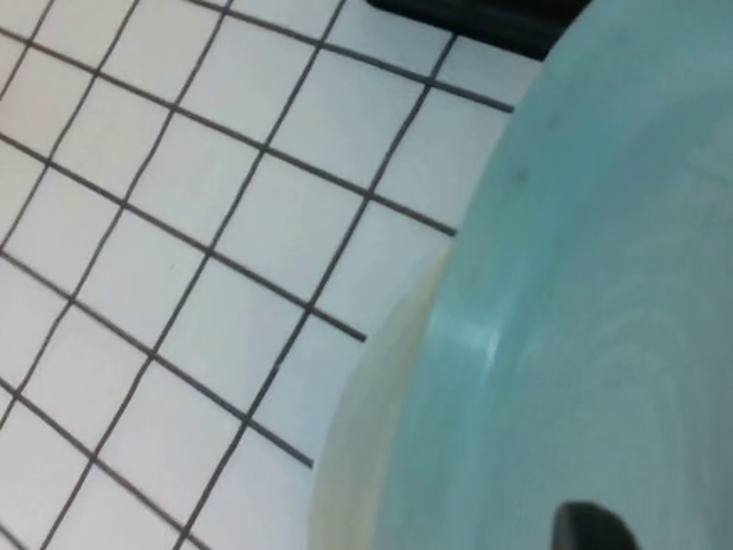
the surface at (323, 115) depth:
36.2 centimetres.
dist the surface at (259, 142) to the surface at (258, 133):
0.3 centimetres.
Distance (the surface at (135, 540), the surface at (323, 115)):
16.4 centimetres.
